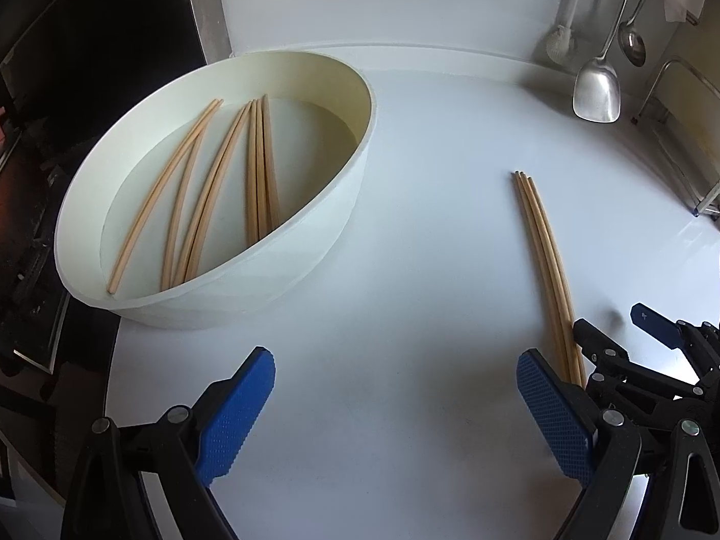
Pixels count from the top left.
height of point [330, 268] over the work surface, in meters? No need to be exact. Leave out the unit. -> 0.00
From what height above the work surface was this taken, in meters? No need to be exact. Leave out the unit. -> 0.19
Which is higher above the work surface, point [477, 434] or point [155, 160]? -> point [155, 160]
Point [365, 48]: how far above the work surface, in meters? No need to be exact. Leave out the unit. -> 0.03
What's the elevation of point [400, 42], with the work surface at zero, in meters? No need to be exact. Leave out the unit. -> 0.04
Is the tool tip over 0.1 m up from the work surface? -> nope
